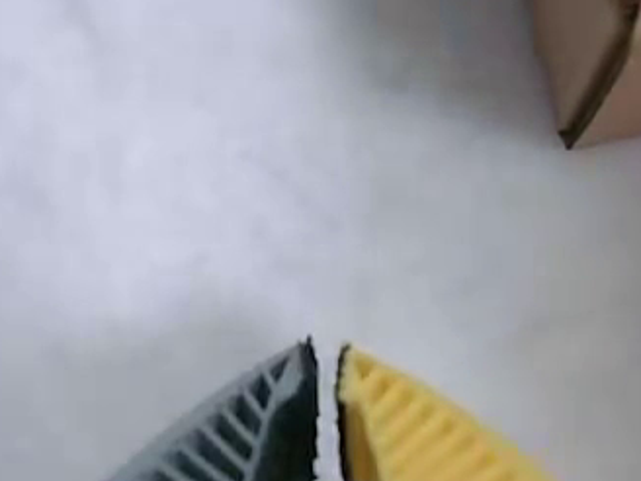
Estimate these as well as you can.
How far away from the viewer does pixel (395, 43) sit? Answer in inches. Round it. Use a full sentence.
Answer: Along the camera's viewing axis, pixel (395, 43) is 6 in out.
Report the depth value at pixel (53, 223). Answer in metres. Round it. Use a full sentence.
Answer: Looking through the camera, pixel (53, 223) is about 0.16 m away.
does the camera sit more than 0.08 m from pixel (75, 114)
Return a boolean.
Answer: true
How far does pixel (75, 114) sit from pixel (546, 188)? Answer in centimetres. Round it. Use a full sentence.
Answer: The direct distance between pixel (546, 188) and pixel (75, 114) works out to 8 cm.
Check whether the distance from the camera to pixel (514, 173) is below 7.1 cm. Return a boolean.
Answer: false
